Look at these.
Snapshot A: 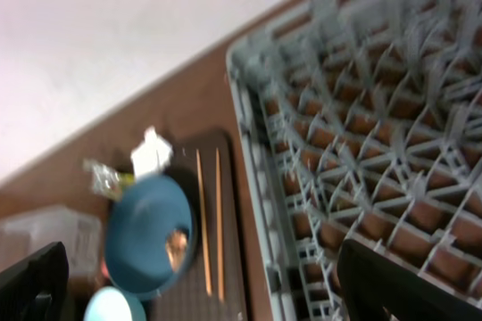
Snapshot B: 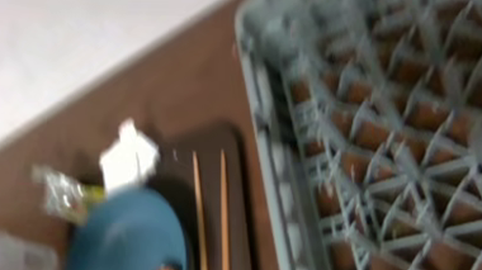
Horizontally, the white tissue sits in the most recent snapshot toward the left.
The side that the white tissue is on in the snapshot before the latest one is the left.
